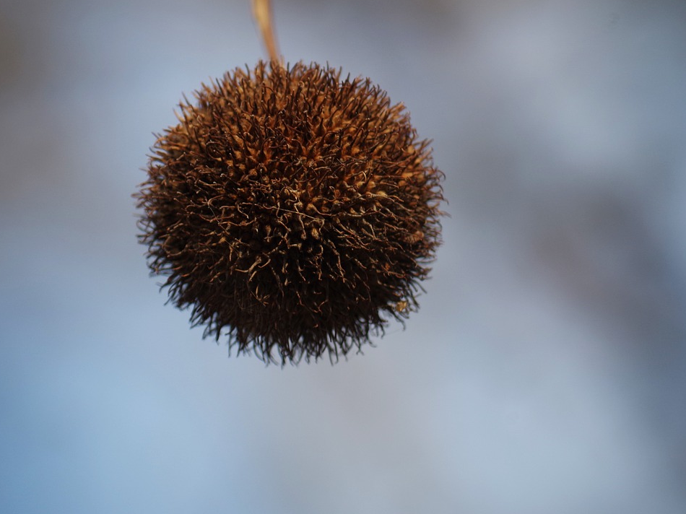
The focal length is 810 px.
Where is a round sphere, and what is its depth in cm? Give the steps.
Location: (292, 211)
Endpoints: (170, 128), (417, 305)
Size in the image = sqrt((417 - 170)**2 + (305 - 128)**2) = 304 px
Real size ~ 2.9 cm
Distance = focal length * real size / size in the image = 810 * 2.9 / 304 = 7.7 cm
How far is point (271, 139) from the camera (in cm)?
7.5
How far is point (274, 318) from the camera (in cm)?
7.9
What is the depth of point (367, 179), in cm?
7.7
